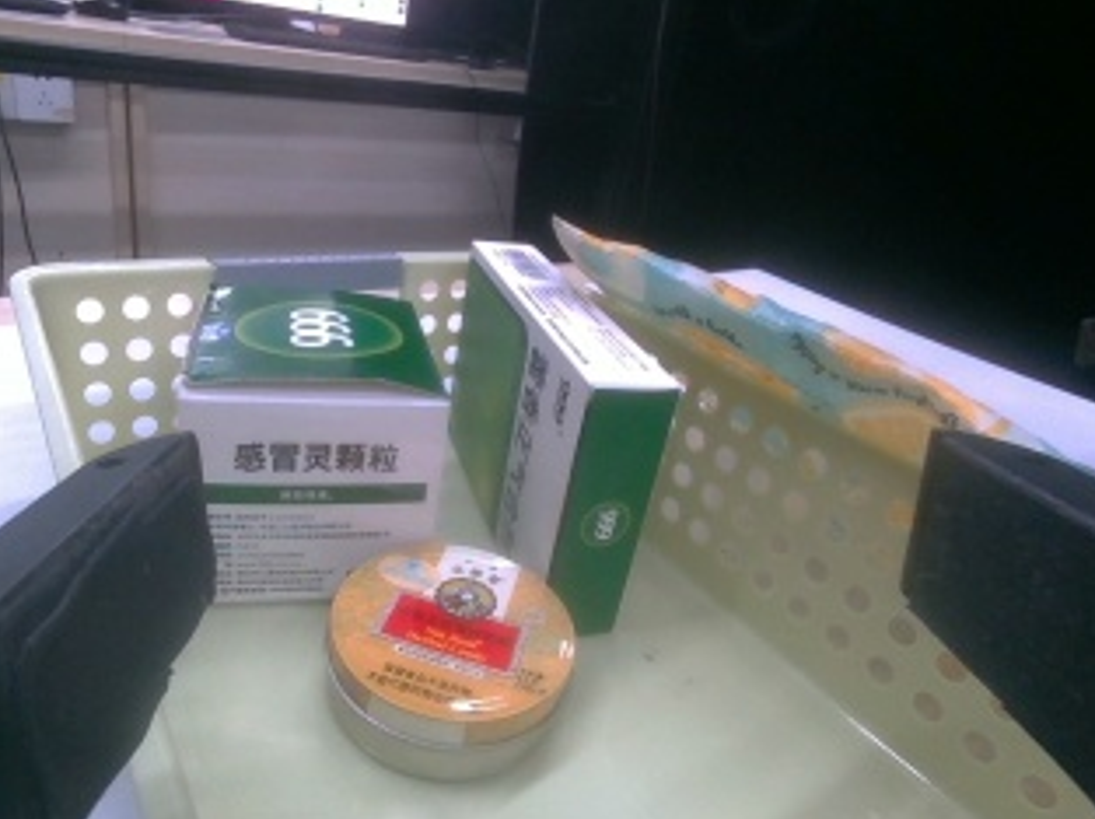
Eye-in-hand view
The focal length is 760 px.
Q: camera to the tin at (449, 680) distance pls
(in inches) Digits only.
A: 7.7
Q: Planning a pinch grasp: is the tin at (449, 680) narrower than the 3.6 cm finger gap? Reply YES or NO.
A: NO
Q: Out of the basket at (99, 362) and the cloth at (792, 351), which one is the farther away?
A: basket
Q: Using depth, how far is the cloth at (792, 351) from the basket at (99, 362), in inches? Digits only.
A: 9.1
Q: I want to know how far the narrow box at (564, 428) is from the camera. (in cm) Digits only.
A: 22.3
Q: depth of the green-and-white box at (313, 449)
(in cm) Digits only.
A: 22.0
